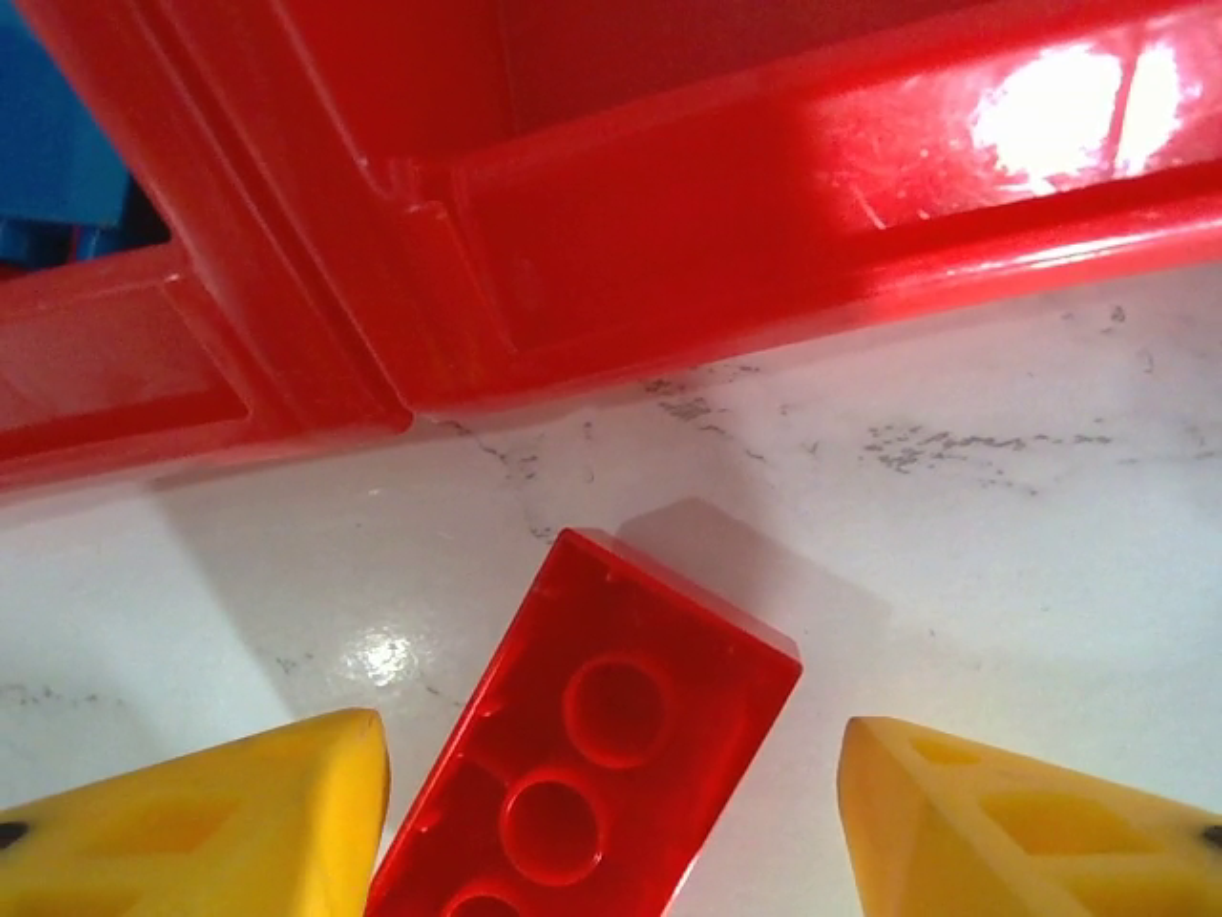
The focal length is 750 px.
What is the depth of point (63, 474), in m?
0.093
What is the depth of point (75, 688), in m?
0.128
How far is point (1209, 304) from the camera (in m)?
0.097
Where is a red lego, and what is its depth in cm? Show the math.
Pixel: (631, 696)
Opposite edges: (464, 714), (701, 842)
Size in pixels = sqrt((701 - 464)^2 + (842 - 714)^2) = 269 px
Physical size ≈ 3.1 cm
Distance = focal length * physical size / size in pixels = 750 * 3.1 / 269 = 8.6 cm
